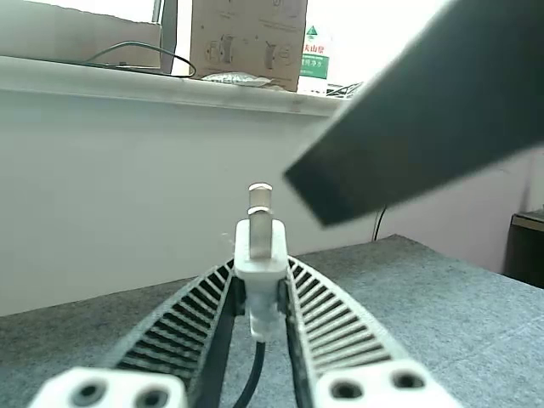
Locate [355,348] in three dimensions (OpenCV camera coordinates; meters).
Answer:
(0.018, 0.031, 0.084)

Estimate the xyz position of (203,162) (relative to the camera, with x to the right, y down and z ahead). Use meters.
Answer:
(-0.092, -0.056, 0.516)

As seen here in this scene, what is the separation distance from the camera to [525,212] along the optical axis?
3.773 ft

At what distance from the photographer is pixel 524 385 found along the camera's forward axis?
35.8 centimetres

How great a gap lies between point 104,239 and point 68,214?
0.051m

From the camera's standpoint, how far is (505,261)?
118.2cm

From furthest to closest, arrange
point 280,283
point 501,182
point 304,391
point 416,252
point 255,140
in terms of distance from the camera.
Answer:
point 501,182, point 416,252, point 255,140, point 280,283, point 304,391

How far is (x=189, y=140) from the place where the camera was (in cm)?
49.7

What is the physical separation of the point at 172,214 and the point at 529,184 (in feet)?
3.611

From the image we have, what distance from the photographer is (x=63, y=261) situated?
442mm

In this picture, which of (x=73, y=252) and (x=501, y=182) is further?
(x=501, y=182)

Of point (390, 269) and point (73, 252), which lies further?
point (390, 269)

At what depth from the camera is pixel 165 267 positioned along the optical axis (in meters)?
0.519

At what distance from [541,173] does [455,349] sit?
1017 millimetres

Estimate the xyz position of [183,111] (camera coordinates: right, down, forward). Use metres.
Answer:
(-0.111, -0.116, 0.482)

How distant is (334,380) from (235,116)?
0.482 m

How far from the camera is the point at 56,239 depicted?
43.2 centimetres

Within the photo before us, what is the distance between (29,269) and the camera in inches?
16.68

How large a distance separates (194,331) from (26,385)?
30.4 cm

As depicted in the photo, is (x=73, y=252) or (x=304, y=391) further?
(x=73, y=252)

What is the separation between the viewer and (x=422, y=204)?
0.853 metres

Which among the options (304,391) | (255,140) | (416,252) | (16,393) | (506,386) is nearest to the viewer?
(304,391)

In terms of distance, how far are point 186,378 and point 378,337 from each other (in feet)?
0.139
